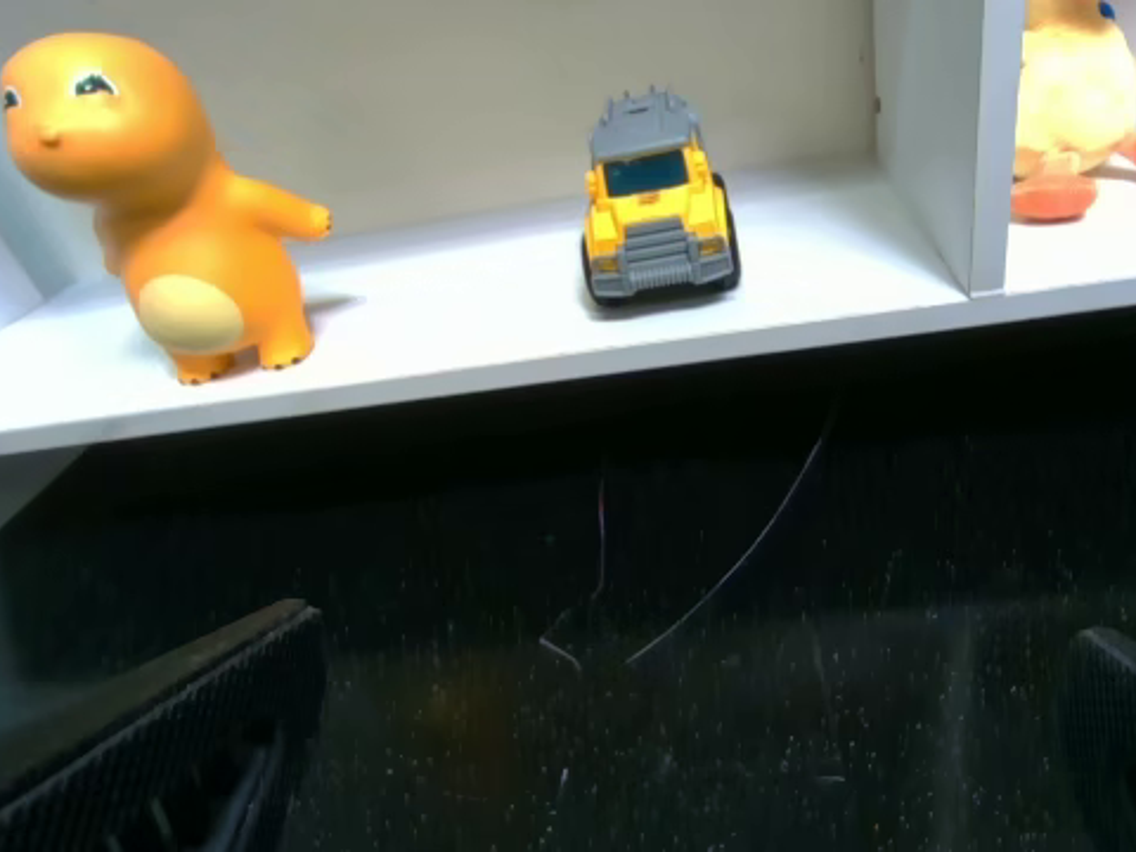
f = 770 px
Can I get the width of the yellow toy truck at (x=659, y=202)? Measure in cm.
Probably around 5.7 cm.

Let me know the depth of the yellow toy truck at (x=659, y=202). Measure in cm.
It's roughly 30.5 cm from the lens.

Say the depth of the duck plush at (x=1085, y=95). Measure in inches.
Somewhere near 12.7 in.

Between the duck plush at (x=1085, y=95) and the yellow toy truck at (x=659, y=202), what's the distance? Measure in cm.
Somewhere around 18.8 cm.

